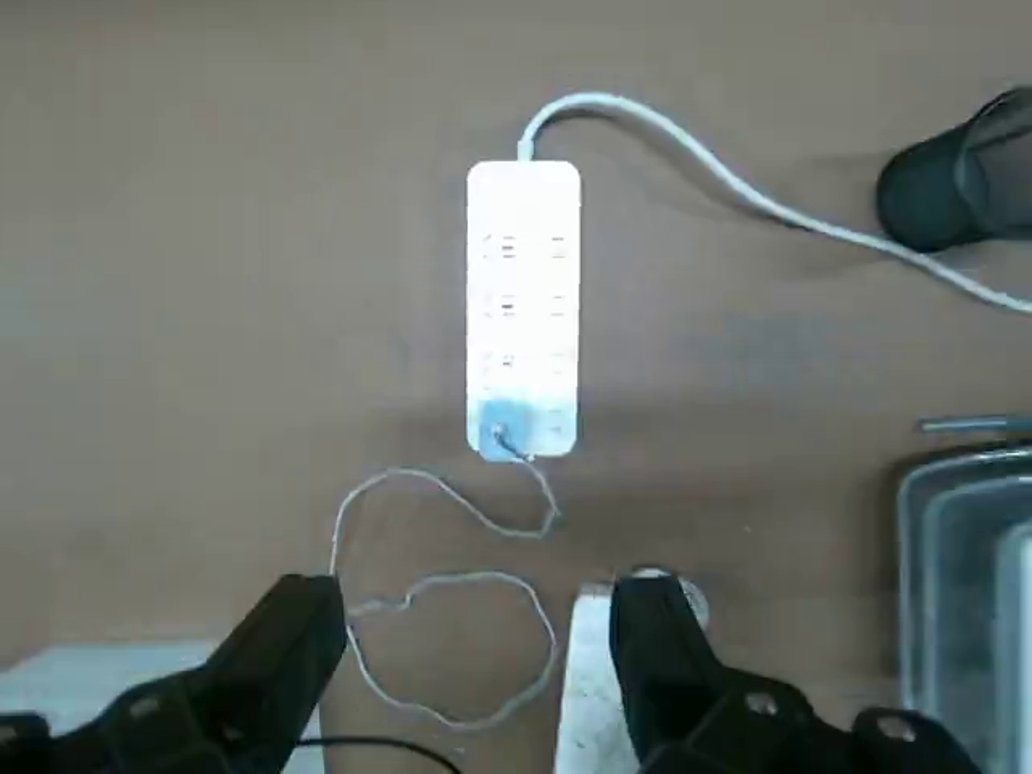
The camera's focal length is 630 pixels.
Does a 10 centimetres opening suffice to grasp the power strip across its width?

Yep

What is the real-world size of the power strip at its longest? (Unit: centimeters)

21.0

